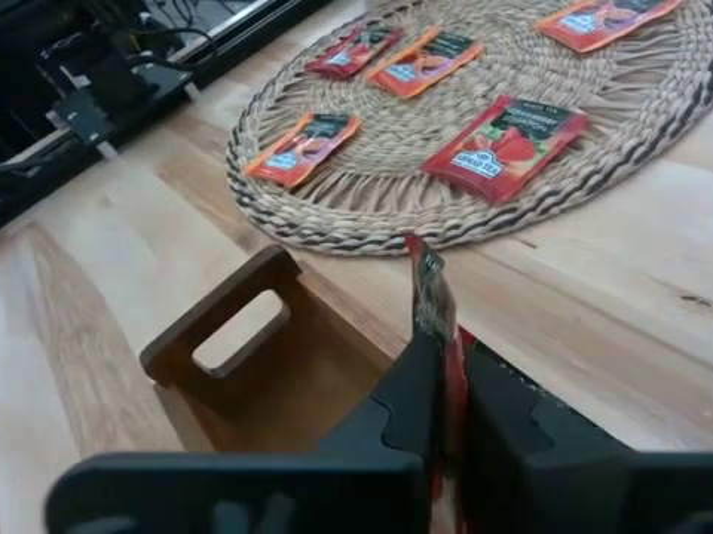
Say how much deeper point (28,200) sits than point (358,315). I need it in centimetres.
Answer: 31
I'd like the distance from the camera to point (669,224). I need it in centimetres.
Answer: 21
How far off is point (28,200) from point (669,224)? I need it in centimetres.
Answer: 54
